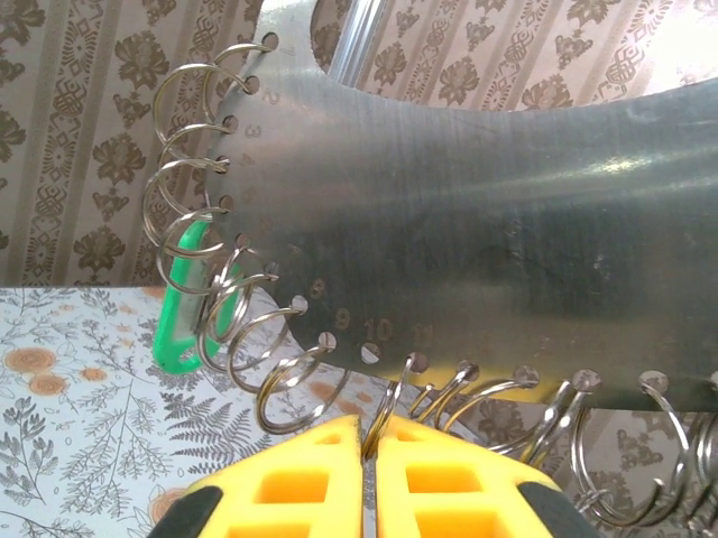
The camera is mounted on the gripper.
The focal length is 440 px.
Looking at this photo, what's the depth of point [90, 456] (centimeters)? 33.9
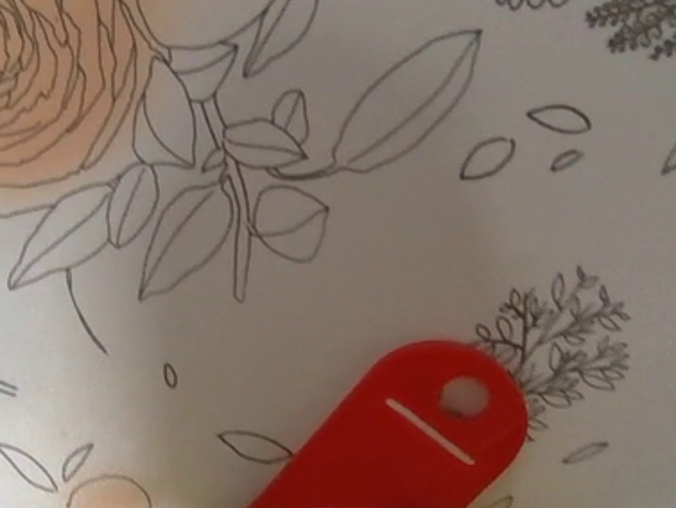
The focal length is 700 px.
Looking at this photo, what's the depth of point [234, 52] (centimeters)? 7.9
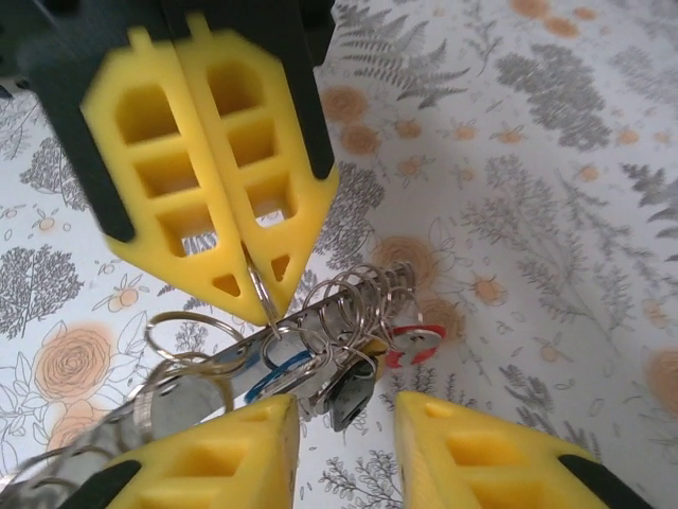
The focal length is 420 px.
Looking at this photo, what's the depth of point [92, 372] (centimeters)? 22.0
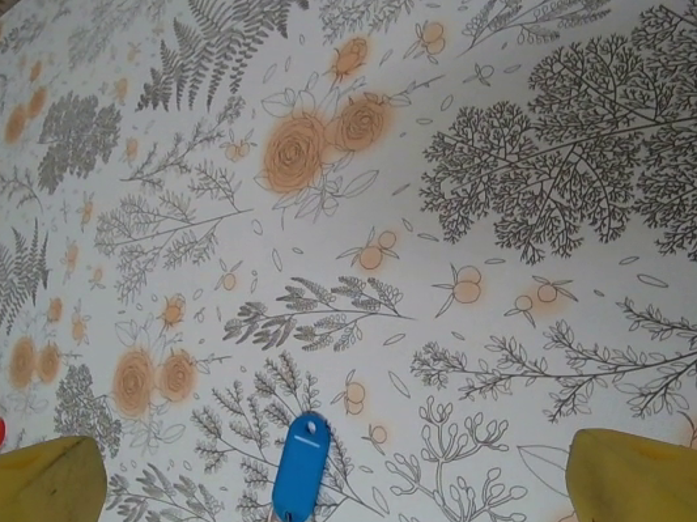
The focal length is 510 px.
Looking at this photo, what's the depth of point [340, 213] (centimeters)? 24.7
